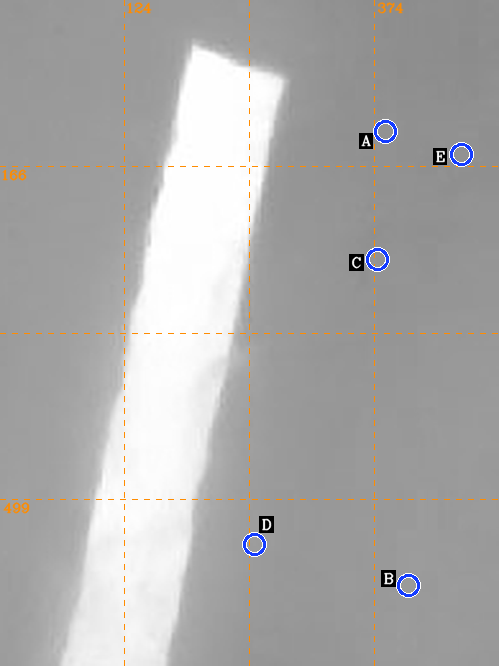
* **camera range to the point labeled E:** 23 cm
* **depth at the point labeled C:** 23 cm
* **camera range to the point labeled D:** 23 cm
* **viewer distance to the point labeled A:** 24 cm
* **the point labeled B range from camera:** 22 cm
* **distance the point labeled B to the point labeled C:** 6 cm
